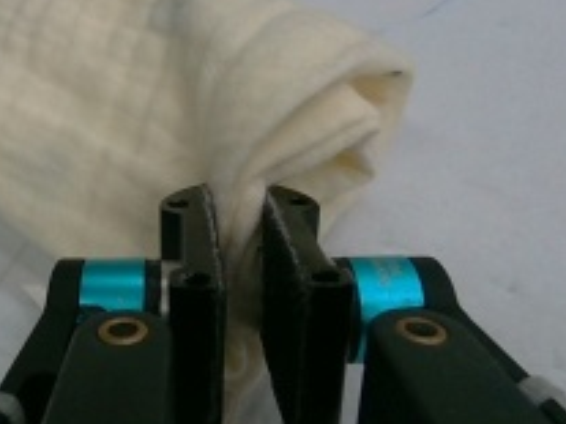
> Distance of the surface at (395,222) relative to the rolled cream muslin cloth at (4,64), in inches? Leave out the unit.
3.6
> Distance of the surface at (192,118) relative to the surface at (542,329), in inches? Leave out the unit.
3.0
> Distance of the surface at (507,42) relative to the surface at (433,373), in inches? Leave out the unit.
4.7
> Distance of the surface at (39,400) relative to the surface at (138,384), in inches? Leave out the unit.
0.7
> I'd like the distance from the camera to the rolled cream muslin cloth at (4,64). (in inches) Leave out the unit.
4.8
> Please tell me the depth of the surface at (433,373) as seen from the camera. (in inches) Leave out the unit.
2.5
